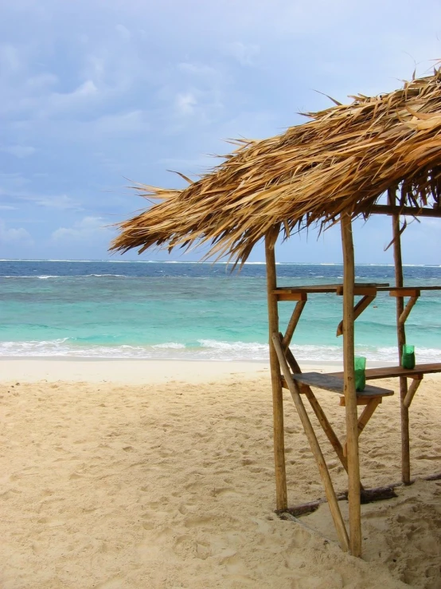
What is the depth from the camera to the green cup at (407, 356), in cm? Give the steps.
Opposite edges: (408, 344), (408, 369)
Actual size across the line of sight: about 13.2 cm
Size in the image = 369 - 344 = 25 px
Focal length: about 520 px
Distance = focal length * actual size / size in the image = 520 * 13.2 / 25 = 274.6 cm
